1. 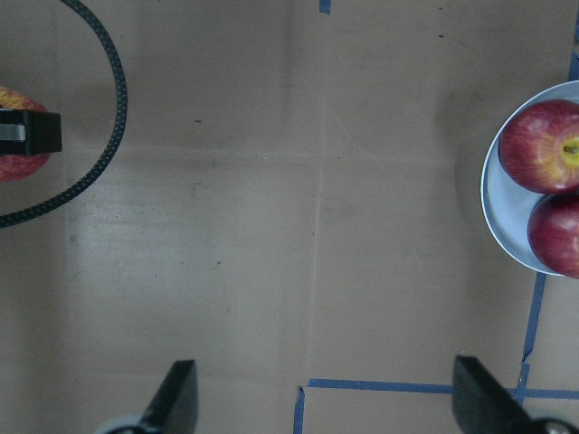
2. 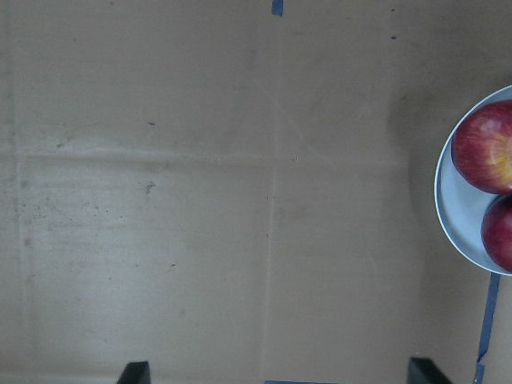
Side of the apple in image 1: right.
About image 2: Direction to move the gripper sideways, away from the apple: left.
